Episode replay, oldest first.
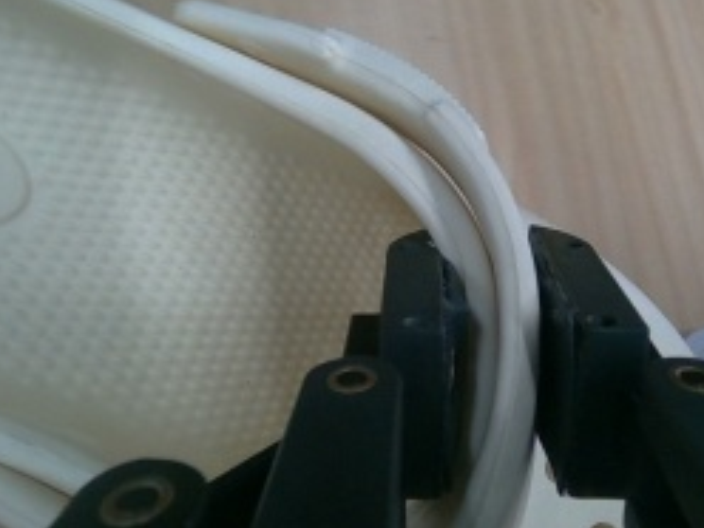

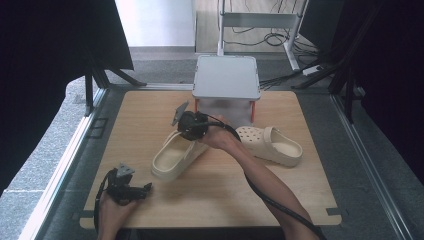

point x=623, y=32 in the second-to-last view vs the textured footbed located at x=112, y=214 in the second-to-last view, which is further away point x=623, y=32 in the second-to-last view
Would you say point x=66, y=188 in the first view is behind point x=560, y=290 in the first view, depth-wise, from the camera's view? yep
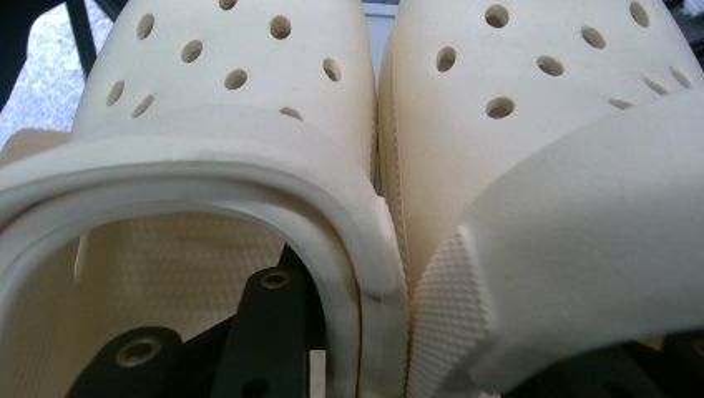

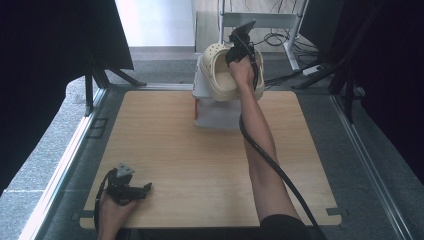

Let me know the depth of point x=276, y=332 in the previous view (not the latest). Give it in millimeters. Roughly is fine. approximately 60 millimetres
